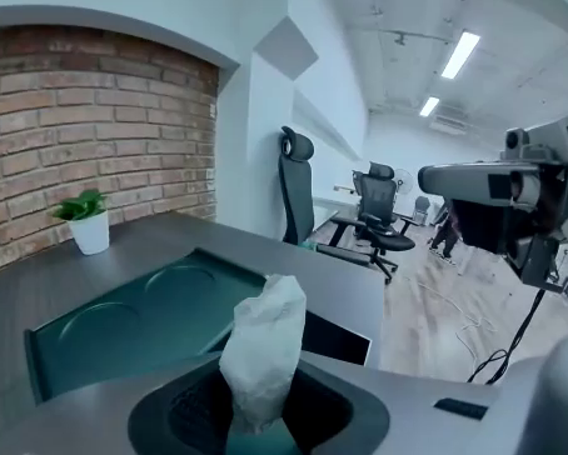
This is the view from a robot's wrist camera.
**By how much does the camera's distance to the spot at pixel (290, 94) exceed its distance to the spot at pixel (294, 270) in inches?**
About 25.2 inches.

**Could you work out the distance between the spot at pixel (274, 169) and the spot at pixel (352, 291) in inches?**
Best guess: 34.2 inches.

**From this vantage point, how far off is the spot at pixel (243, 268) in inches?**
Its depth is about 9.2 inches.

